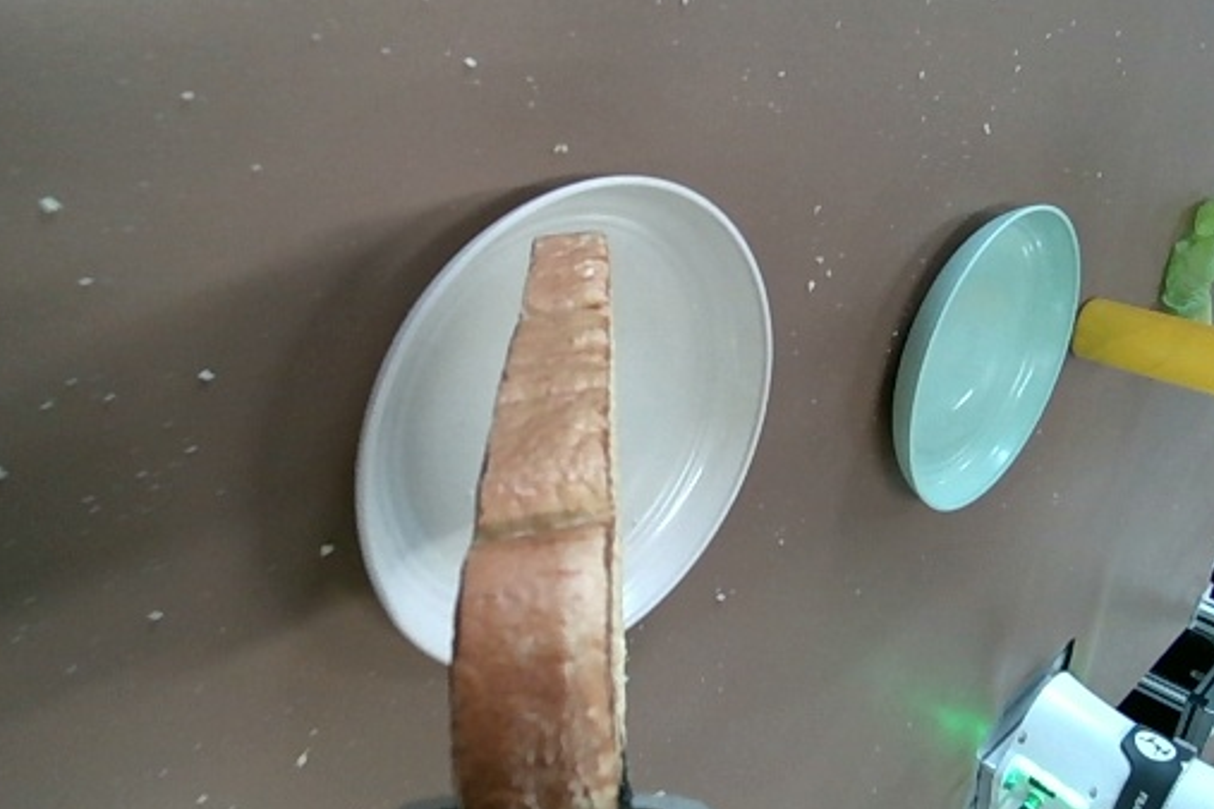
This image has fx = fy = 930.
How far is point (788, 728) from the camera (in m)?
0.611
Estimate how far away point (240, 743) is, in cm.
32.2
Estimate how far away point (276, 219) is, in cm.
26.9
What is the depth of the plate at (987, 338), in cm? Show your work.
Physical span ≈ 19.3 cm
Edge pixels: (924, 501), (1043, 204)
Span in pixels = √((1043 - 924)² + (501 - 204)²) = 320 px
Distance = focal length · physical span / span in pixels = 930 · 19.3 / 320 = 56.1 cm
